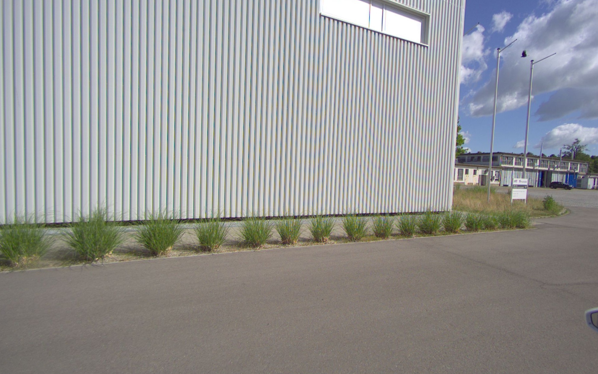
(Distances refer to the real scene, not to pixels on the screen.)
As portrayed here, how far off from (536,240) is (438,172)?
174 inches

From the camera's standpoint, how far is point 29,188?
608cm

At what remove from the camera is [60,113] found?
244 inches

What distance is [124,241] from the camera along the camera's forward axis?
17.3 ft

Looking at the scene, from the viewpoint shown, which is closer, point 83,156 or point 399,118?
point 83,156

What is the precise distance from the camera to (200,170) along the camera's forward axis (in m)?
7.48

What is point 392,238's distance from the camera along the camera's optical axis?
6845 millimetres

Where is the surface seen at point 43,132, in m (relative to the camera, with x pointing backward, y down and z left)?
(-6.12, -1.03, 5.03)

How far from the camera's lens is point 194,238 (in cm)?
569

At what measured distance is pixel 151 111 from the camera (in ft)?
22.7

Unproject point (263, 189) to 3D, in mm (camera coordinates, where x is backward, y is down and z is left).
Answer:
(-8211, 69, 933)

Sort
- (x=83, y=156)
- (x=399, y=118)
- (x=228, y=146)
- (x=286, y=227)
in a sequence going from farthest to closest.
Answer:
(x=399, y=118)
(x=228, y=146)
(x=83, y=156)
(x=286, y=227)

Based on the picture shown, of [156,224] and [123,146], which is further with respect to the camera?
[123,146]

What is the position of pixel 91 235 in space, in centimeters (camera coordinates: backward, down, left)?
(-450, 68, 303)

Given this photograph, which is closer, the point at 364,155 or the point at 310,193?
the point at 310,193

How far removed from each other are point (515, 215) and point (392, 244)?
213 inches

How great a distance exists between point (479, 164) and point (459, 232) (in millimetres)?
68300

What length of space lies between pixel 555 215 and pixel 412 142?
7.37 meters

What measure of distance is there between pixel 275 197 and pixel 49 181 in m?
4.87

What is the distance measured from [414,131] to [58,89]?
9781 millimetres

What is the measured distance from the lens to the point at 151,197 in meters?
7.02

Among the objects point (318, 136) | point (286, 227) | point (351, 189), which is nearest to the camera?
point (286, 227)

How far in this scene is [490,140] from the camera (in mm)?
16986
